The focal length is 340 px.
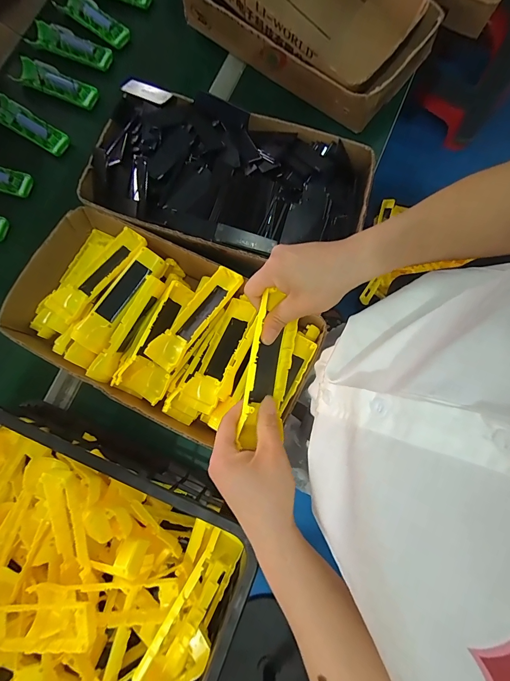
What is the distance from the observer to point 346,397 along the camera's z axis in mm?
265

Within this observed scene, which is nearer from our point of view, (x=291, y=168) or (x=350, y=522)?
(x=350, y=522)

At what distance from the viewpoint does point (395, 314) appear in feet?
0.992

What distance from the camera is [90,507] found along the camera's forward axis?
391 millimetres

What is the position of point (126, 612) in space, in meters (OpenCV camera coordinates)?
(-0.143, 0.302, 0.376)

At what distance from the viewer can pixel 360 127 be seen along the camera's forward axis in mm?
592

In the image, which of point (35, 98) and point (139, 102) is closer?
point (139, 102)

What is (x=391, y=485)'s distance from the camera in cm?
20.4

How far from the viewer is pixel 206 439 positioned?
0.443m

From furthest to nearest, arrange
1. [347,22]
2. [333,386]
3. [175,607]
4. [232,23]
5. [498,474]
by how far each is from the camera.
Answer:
[347,22] > [232,23] > [175,607] > [333,386] > [498,474]

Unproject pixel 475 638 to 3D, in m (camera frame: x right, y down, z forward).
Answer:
(0.099, 0.134, 0.152)

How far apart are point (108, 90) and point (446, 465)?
835 mm

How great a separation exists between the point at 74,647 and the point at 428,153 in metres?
1.887

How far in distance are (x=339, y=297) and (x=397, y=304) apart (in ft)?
0.169

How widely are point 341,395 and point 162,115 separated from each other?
20.08 inches

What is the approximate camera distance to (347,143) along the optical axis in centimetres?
52.3

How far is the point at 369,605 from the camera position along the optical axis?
19.8 cm

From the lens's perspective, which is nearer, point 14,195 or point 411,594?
point 411,594

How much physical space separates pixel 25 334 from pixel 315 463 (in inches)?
18.95

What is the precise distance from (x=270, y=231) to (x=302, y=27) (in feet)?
1.438

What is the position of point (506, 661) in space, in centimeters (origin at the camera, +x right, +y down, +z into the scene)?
(10.6, 13.5, 14.2)

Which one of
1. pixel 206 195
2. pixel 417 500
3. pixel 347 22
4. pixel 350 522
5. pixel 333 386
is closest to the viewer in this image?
pixel 417 500

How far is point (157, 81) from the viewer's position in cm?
70.9
